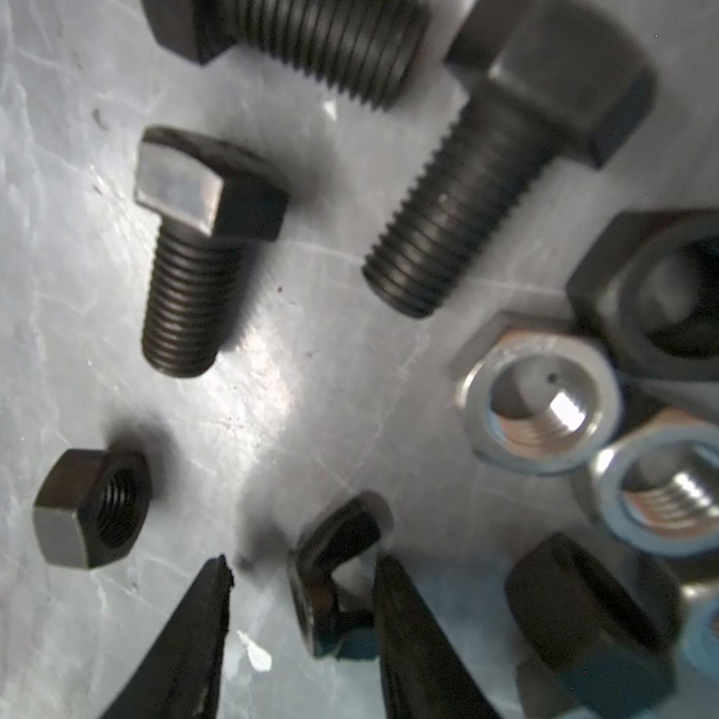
Question: how much to nudge the hand left or right for the black hex nut near [583, 623]
Answer in a sentence.
Answer: Relative to the jaws, the side-to-side position of the black hex nut near [583, 623] is 47 mm to the right.

